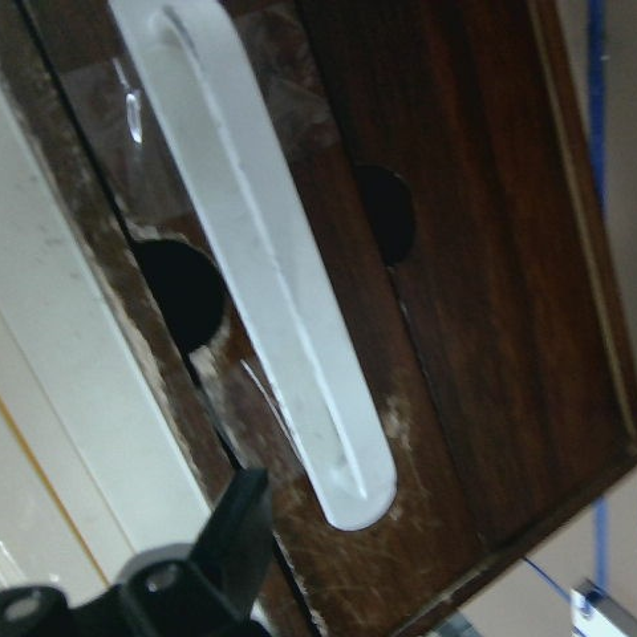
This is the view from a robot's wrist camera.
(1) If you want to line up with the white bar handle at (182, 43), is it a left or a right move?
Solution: Left.
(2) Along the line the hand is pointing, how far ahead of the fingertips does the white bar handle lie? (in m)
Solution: 0.03 metres.
